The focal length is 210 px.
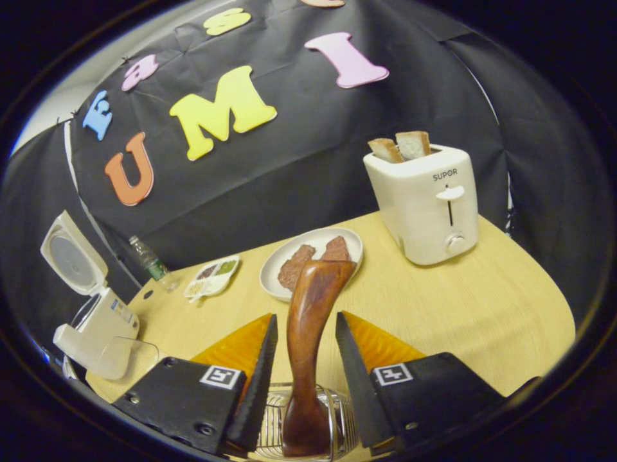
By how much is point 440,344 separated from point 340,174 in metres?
0.542

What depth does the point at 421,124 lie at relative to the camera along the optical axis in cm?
47.6

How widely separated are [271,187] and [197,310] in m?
0.448

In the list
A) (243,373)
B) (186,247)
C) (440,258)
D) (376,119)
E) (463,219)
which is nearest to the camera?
(243,373)

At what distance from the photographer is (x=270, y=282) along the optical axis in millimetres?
368

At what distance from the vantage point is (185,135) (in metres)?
0.547

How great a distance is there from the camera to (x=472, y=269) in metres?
0.213

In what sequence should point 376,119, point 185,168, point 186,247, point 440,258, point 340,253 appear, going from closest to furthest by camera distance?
point 440,258, point 340,253, point 376,119, point 185,168, point 186,247

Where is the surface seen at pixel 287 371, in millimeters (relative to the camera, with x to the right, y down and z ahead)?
(-24, 198, 197)

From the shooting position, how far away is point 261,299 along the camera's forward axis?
351 millimetres

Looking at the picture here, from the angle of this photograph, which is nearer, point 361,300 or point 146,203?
point 361,300

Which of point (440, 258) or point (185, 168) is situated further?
point (185, 168)

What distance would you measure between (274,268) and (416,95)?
2.284ft

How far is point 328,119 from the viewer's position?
1.659ft

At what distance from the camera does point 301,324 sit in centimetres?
10.1

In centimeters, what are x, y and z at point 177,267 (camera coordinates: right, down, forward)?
(-59.3, 18.5, 77.8)

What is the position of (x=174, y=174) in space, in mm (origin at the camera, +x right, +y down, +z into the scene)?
(-485, -239, 605)

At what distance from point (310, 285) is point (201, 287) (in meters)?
0.465

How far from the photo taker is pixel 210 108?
0.508 meters

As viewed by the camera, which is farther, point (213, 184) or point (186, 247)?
point (186, 247)

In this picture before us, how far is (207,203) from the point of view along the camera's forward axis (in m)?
0.653

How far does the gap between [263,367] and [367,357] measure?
0.054 meters

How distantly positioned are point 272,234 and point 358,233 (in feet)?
1.120
